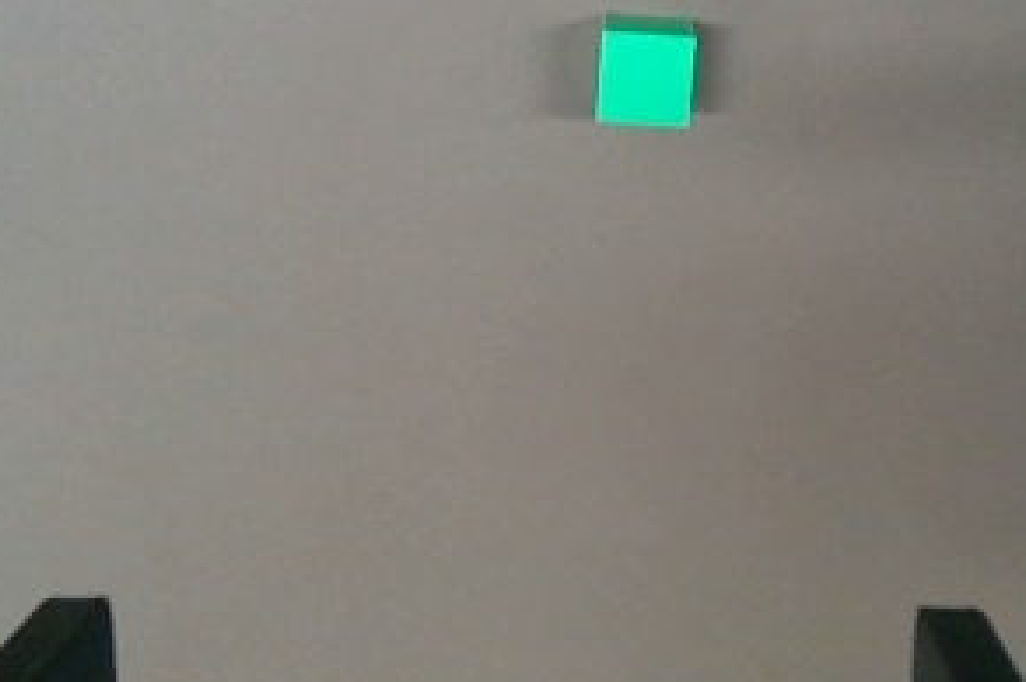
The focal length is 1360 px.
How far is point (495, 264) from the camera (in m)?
0.563
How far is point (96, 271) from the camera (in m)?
0.569
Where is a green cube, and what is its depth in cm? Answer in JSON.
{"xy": [649, 57], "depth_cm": 50.4}
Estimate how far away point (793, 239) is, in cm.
55.7
